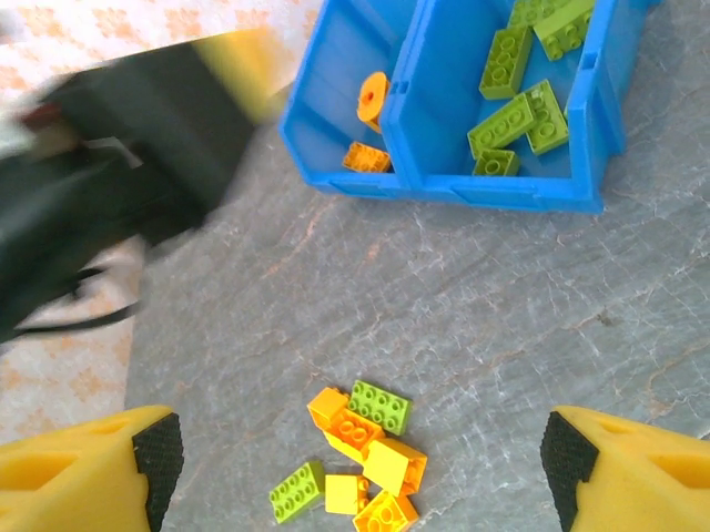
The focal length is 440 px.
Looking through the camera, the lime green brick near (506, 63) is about 40.6 cm away.
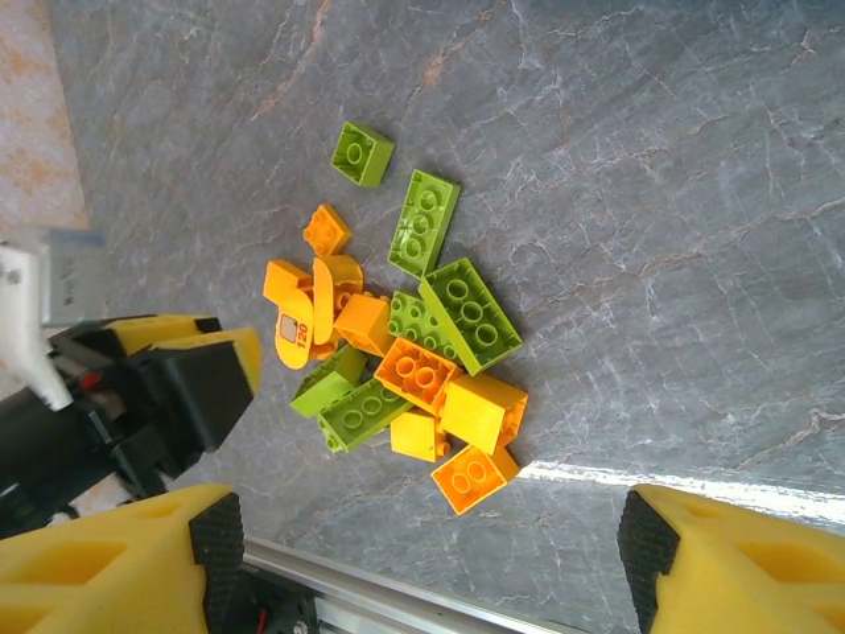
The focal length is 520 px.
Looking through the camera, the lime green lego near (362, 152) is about 33.6 cm away.
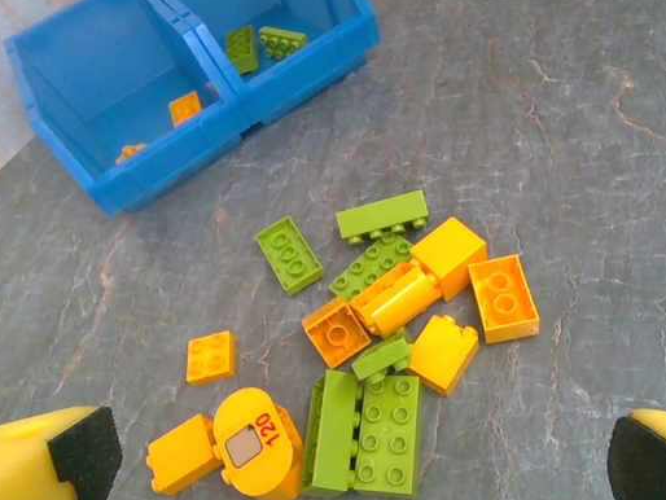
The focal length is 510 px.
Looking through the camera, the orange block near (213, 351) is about 35.5 cm away.
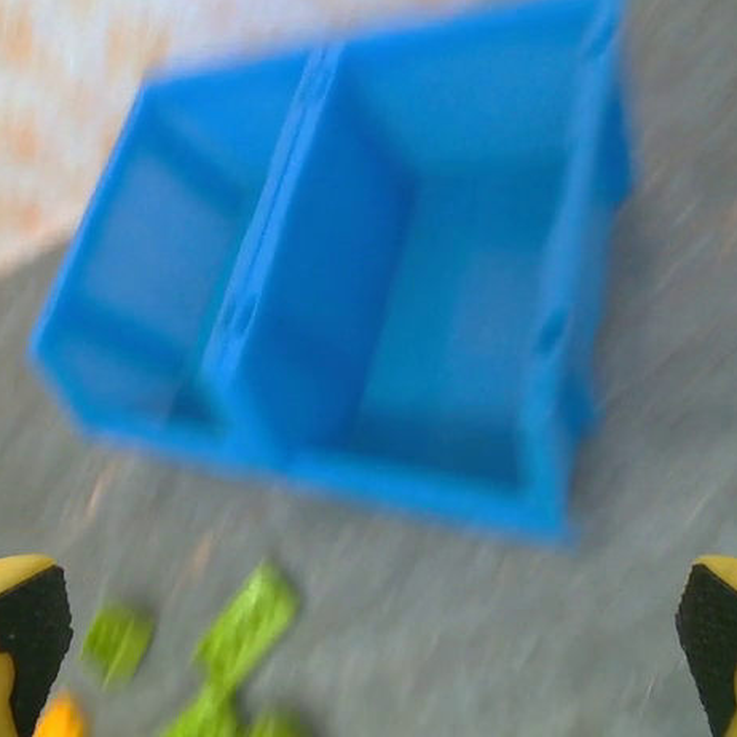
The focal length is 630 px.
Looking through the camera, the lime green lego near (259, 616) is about 34.6 cm away.
